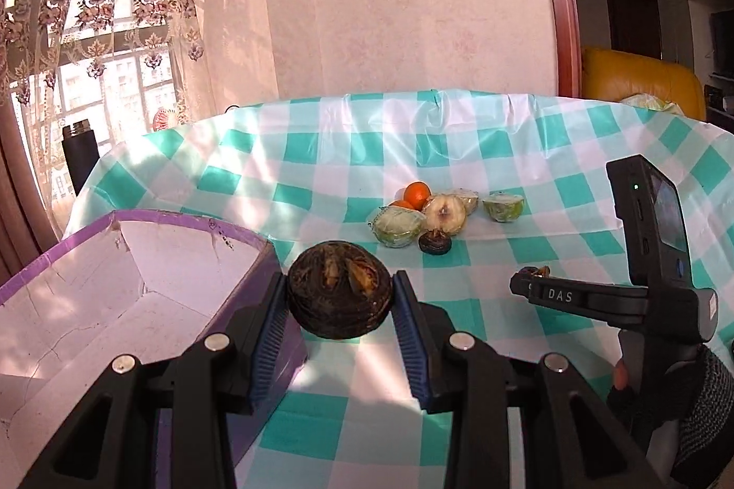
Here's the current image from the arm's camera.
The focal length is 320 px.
From this photo, how wide is the dark round fruit? [cm]
3.6
I'd like to know which is nearer the camera: the dark round fruit or the purple box.
dark round fruit
